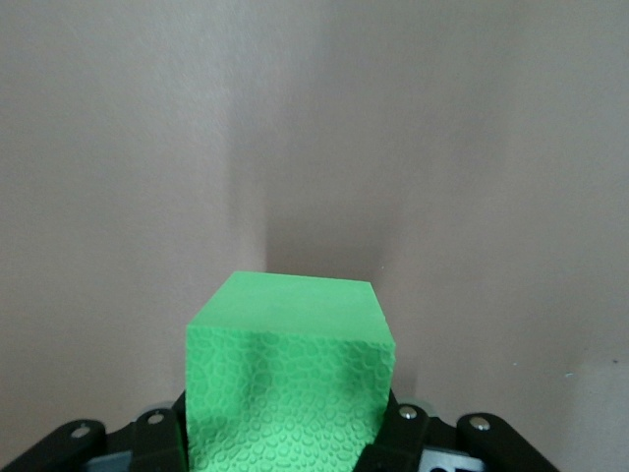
Can you tell how far the spot at (272, 67) is from the camera?
=> 19.5cm
Can you tell how far the spot at (313, 204) is from the camera?
=> 20.9cm
Can you tell how far the spot at (214, 173) is from the camera?
=> 20.4cm
Can you tell how far the green block near (286, 378) is from the camera?
=> 10.2cm
Can you tell how far the spot at (503, 183) is from the camera?
=> 21.2cm
Can you tell how far the spot at (429, 66) is from the camera?
=> 19.9cm
